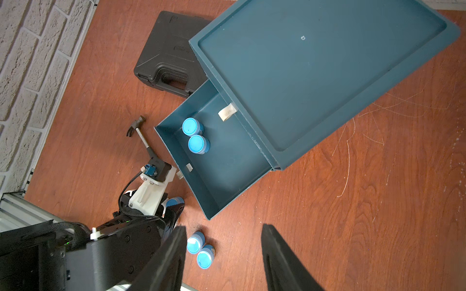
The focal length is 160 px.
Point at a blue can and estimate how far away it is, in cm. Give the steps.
Location: (193, 128)
Endpoints: (183, 123), (202, 132)
Apparent span = √((202 − 183)² + (132 − 123)²) = 21 px
Physical span ≈ 4.4 cm
Distance from the camera = focal length × physical span ÷ apparent span = 160 × 4.4 ÷ 21 = 33.5 cm
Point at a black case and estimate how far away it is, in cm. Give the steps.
Location: (169, 70)
Endpoints: (165, 90), (189, 16)
Apparent span = √((189 − 165)² + (90 − 16)²) = 78 px
Physical span ≈ 18.8 cm
Distance from the camera = focal length × physical span ÷ apparent span = 160 × 18.8 ÷ 78 = 38.6 cm
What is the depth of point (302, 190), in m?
0.36
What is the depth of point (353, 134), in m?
0.35
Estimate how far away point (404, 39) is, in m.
0.16
